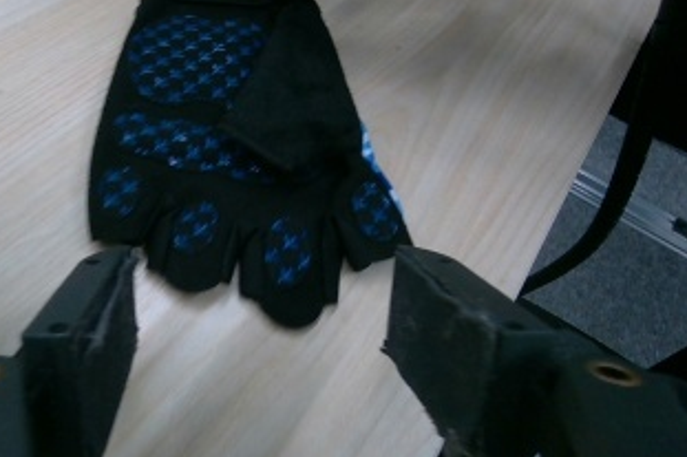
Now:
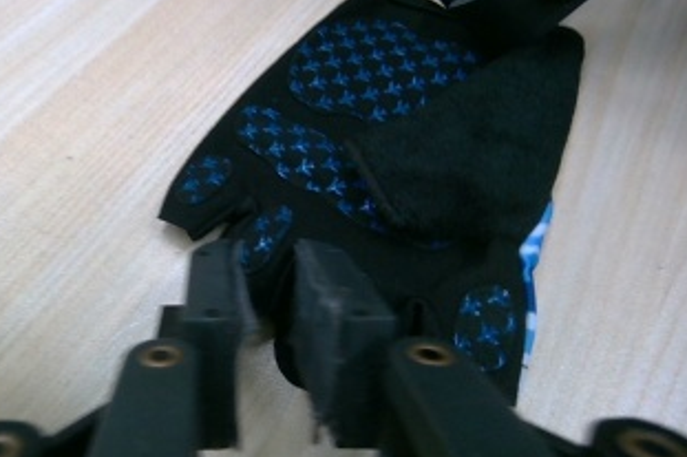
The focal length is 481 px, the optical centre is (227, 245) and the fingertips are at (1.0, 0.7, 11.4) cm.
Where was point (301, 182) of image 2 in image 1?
[194, 166]
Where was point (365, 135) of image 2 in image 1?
[230, 114]
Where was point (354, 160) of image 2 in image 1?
[233, 135]
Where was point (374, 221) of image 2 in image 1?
[264, 176]
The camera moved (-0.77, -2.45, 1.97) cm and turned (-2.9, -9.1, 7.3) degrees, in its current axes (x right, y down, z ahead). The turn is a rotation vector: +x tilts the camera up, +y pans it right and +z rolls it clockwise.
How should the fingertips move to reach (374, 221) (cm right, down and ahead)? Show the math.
In image 1: (264, 176)
Lens distortion: small
With the camera's turn undone = (264, 176) rotated by (2.9, 9.1, -7.3) degrees = (332, 140)
Disparity in y = 140 − 221 = -81 px
Pixels from centre = 140 − 245 = -105 px
Depth = (focal length × move down − pixels from centre × move ahead) / disparity = (481 × (-2.45) − (-105) × 1.97) / (-81) = (-1178.45 − (-206.85)) / (-81) = -971.6 / (-81) = 12.0 cm
Right of the camera = (x − centre x) × depth / focal length = (374 − 227) × 12.0 / 481 = 3.7 cm
Down from the camera = (y − centre y) × depth / focal length = (221 − 245) × 12.0 / 481 = -0.6 cm
From the fingertips = (right, down, depth) − fingertips = (3.7, -0.6, 12.0) − (1.0, 0.7, 11.4) = (2.7, -1.3, 0.6) cm
Between the fingers? maybe
